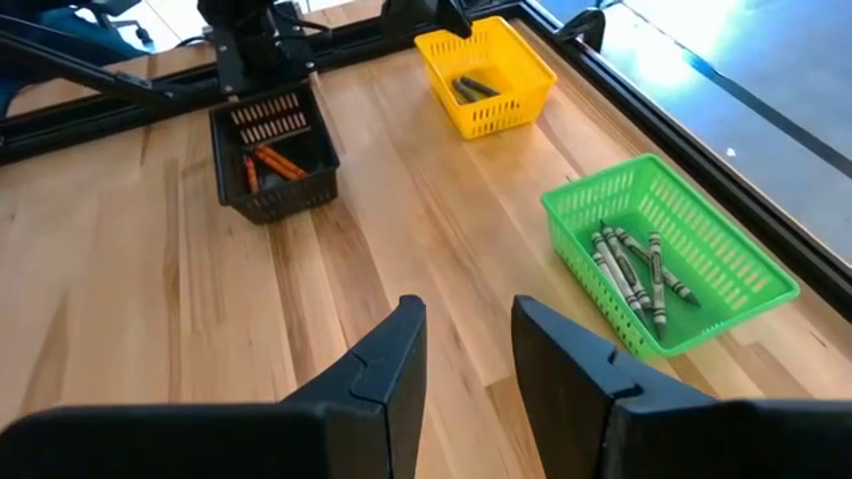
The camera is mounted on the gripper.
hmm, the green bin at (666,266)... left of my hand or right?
right
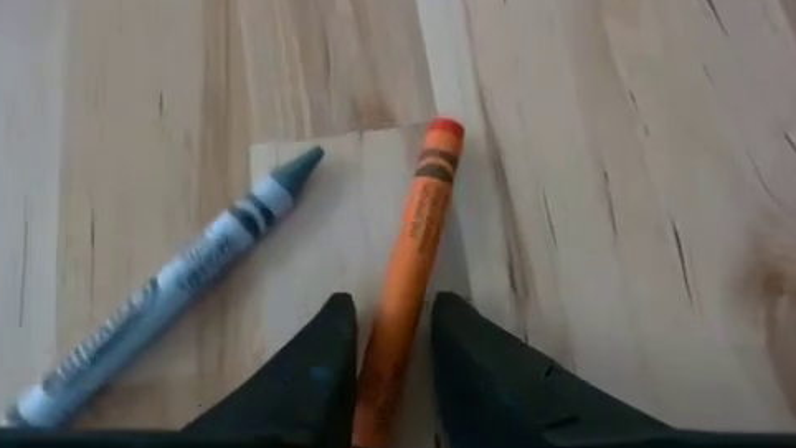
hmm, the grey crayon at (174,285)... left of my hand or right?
left
